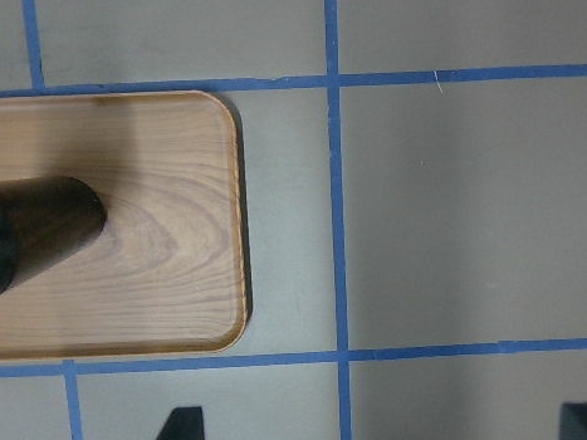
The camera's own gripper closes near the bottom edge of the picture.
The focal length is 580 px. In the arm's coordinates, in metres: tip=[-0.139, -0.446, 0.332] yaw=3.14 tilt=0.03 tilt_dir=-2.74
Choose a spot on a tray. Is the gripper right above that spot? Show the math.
Tray: at (157, 287)
Going straight down, the gripper lands at: (339, 237)
Error right in the picture ≈ -0.159 m
Error up in the picture ≈ -0.040 m
Picture right, in the arm's axes = (cos(yaw), sin(yaw)) = (cos(3.14), sin(3.14)) = (-1.000, 0.002)
Picture up, in the arm's axes = (-sin(yaw), cos(yaw)) = (-0.002, -1.000)
Move = error right × picture right + error up × picture up = -0.159 × (-1.000, 0.002) + (-0.040) × (-0.002, -1.000) = (0.159, 0.040) m
New position = tip + move = (-0.139, -0.446) + (0.159, 0.040) = (0.020, -0.406) m
Distance to move = √(0.159² + 0.040²) = 0.164 m
Lined up (within 0.02 m)? 0.164 ≥ 0.02, so no
